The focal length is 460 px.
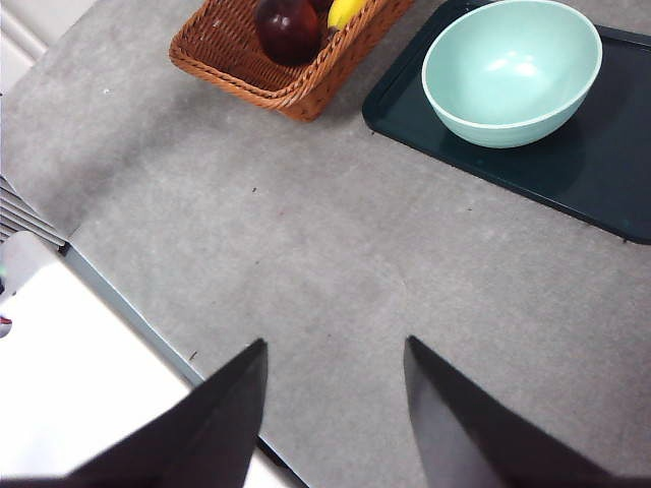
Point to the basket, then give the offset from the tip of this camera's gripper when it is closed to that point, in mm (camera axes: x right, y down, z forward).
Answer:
(245, 70), offset (-97, -217, 378)

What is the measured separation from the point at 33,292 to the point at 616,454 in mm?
515

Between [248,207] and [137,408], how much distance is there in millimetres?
191

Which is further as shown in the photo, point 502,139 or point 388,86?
point 388,86

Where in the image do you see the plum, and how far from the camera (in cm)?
(288, 29), 43.5 cm

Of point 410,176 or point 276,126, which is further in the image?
point 276,126

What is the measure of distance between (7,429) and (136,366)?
0.14 metres

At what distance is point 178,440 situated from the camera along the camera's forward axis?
75 mm

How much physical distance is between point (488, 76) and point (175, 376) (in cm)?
35.7

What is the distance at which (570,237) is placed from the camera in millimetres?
318

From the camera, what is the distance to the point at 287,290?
0.37 metres

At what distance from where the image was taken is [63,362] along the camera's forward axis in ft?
1.36

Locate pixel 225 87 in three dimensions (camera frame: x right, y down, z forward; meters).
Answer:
(-0.099, -0.141, 0.420)

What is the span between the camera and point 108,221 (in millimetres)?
479

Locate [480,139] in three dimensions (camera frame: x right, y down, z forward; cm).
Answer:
(10.7, -7.5, 33.6)

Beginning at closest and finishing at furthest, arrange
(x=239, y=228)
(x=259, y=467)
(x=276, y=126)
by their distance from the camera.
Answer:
(x=259, y=467) < (x=239, y=228) < (x=276, y=126)

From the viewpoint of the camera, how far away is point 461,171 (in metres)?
0.37

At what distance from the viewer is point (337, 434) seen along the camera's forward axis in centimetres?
31.2

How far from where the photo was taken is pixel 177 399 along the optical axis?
362mm
